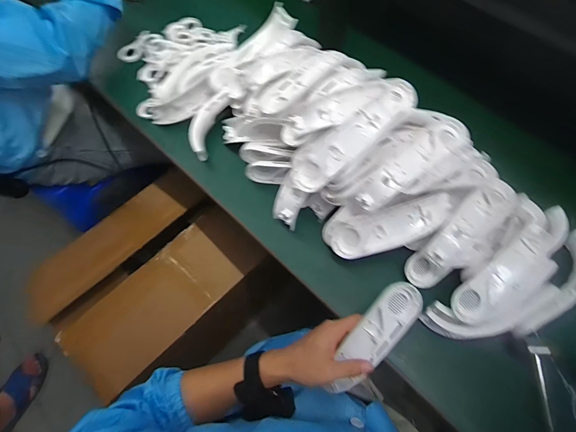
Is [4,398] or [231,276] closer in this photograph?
[231,276]

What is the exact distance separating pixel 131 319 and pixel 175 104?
0.569m

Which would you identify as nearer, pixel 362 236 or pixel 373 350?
pixel 373 350

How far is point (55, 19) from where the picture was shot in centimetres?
63.5

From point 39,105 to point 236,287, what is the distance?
0.623 m

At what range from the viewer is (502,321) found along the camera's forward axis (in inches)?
16.66

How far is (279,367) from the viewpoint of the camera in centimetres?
41.3

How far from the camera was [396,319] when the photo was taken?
1.372 feet

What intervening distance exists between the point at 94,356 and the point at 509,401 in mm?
899

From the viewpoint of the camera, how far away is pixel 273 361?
1.373 feet

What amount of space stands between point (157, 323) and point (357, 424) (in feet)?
2.035

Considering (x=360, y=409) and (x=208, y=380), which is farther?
(x=360, y=409)

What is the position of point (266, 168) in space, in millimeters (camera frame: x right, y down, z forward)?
(-37, -83, 580)

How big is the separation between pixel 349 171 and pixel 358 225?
8.7 cm

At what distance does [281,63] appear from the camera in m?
0.565

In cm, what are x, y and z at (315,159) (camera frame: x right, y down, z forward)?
(4.3, -8.5, 48.7)

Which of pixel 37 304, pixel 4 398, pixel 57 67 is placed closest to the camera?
pixel 57 67

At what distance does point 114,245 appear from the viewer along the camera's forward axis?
89.2 centimetres

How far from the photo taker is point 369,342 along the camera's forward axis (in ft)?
1.378

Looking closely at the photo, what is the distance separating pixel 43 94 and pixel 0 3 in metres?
0.220

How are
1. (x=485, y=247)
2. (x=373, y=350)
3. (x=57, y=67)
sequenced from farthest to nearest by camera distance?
1. (x=57, y=67)
2. (x=485, y=247)
3. (x=373, y=350)

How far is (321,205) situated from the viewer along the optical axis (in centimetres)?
55.3

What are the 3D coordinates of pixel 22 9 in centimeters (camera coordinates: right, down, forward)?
(-47.0, -36.7, 61.0)
